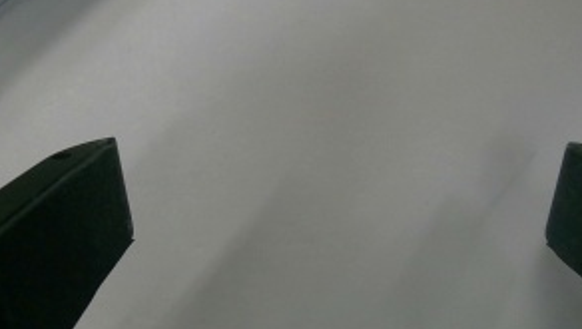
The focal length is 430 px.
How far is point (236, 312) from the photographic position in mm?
116

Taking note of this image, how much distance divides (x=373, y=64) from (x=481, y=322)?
3.20 inches

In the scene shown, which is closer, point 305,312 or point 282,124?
point 305,312

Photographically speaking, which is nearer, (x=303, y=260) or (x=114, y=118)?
(x=303, y=260)

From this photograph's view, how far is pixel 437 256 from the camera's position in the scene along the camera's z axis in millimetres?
111

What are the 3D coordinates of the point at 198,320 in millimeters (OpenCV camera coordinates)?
(-25, 42, 118)

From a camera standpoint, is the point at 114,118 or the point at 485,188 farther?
the point at 114,118

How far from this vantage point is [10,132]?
0.523ft

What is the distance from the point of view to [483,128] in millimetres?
122

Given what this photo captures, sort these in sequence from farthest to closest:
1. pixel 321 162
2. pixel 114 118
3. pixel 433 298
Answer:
1. pixel 114 118
2. pixel 321 162
3. pixel 433 298

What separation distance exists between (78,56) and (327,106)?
0.101 metres

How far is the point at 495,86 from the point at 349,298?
0.075 m

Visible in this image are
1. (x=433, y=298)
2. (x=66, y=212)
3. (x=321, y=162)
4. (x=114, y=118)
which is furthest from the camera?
(x=114, y=118)

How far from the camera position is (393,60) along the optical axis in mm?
137

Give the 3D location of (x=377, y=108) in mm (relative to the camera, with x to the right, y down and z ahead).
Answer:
(27, -17, 131)

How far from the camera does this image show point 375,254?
0.114m

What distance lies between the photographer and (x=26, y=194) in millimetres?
69

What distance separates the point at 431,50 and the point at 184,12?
0.092 metres

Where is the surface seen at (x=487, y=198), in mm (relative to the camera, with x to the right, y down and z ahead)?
(53, 9, 114)

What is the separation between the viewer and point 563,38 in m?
0.128

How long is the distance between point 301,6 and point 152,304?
0.359ft

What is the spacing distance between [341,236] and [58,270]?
0.070 meters

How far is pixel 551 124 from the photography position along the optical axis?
0.118 metres
